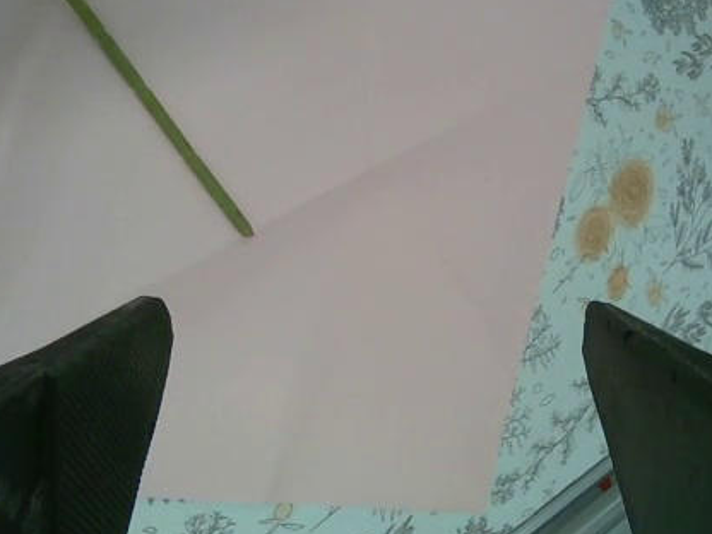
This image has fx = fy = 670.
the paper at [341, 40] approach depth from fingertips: 6.4 inches.
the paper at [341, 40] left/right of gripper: Left.
